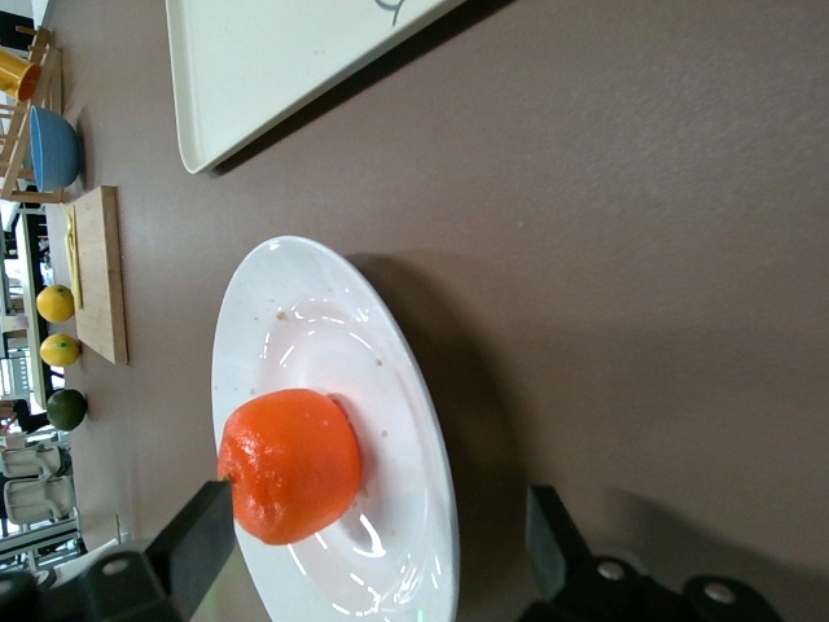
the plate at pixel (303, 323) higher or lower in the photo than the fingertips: higher
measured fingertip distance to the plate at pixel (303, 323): 13.6 cm
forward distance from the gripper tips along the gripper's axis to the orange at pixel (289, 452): 6.5 cm
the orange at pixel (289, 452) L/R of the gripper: left
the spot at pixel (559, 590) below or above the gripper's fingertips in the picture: below
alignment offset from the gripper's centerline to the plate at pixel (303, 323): left by 5.1 cm, then up by 4.1 cm
